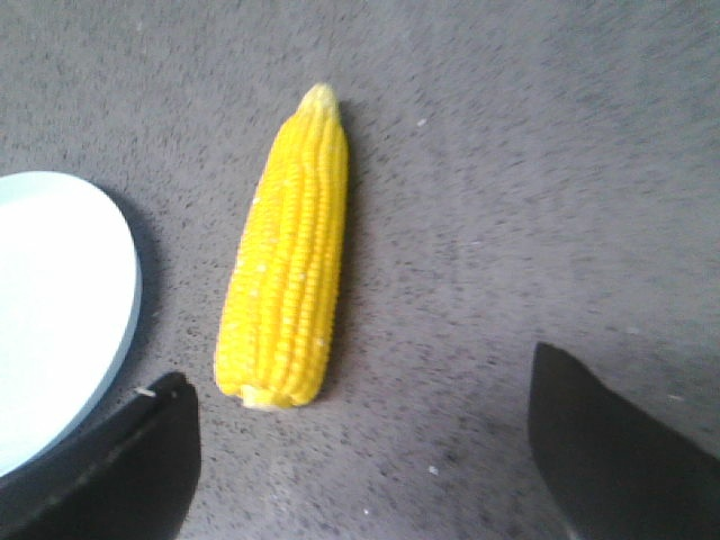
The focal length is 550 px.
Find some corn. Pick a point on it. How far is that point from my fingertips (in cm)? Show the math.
Where the fingertips would meet: pixel (370, 408), depth ≈ 11.7 cm
Corn: pixel (276, 325), depth ≈ 24.0 cm
Forward = object depth - fingertip depth = 24.0 - 11.7 = 12.3 cm
Right of the fingertips ≈ -3.8 cm
Down from the fingertips ≈ -0.2 cm
Straight-line distance = √(forward² + right² + down²) = √(12.3² + (-3.8)² + (-0.2)²) = 12.9 cm
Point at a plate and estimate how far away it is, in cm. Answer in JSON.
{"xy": [71, 280], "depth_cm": 32.7}
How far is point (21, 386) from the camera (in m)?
0.303
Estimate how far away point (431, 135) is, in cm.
32.4
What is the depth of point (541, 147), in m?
0.305
